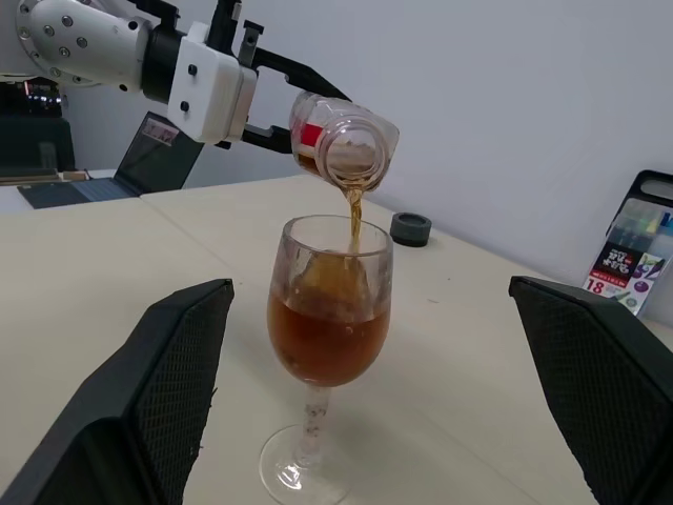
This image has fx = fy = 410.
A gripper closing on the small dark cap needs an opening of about 5.9 cm.
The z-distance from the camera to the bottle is 21.0 cm.
